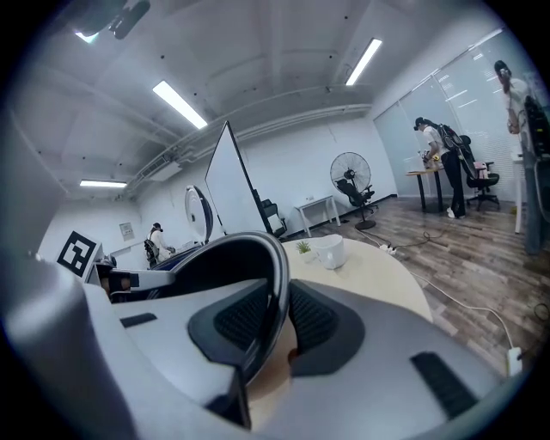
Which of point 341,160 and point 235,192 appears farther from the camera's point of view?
point 341,160

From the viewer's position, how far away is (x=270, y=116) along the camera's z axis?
111.85 inches

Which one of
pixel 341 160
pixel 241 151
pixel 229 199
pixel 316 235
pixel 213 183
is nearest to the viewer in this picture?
pixel 229 199

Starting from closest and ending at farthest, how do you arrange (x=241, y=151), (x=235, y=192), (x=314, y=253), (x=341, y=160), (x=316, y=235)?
(x=314, y=253)
(x=235, y=192)
(x=341, y=160)
(x=316, y=235)
(x=241, y=151)

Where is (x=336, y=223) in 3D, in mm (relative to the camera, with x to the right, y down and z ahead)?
(1428, 152, 3090)

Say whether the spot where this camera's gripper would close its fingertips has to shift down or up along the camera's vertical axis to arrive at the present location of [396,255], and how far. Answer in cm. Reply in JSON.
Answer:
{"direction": "down", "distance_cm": 39.1}

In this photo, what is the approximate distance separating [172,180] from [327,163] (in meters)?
4.493

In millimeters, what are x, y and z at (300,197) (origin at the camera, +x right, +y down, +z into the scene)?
(531, -503, 3245)

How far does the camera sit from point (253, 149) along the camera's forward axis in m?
3.115

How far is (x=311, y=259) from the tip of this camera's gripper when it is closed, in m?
0.435

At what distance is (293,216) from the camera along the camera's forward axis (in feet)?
10.818

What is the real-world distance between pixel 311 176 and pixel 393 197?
8.662ft

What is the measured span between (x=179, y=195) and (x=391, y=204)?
19.159 ft

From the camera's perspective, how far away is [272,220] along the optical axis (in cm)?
280.0

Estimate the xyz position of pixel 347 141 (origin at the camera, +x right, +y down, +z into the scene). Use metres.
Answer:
(1.890, -2.102, 3.055)

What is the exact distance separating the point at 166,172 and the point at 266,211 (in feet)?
9.676

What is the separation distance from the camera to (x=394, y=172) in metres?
2.844

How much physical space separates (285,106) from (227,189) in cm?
313.4

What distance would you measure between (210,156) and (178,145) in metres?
0.963

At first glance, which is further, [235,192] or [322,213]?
[322,213]

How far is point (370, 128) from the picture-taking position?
292.9cm

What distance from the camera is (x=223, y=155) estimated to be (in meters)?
1.010

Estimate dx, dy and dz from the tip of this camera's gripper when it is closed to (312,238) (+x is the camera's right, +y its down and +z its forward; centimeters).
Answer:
(20.5, 7.7, 65.5)

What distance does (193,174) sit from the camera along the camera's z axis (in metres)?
3.155

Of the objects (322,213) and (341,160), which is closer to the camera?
(341,160)

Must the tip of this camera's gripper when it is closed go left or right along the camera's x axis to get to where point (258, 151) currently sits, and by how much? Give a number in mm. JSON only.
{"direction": "left", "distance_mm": 543}

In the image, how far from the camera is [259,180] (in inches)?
125.85
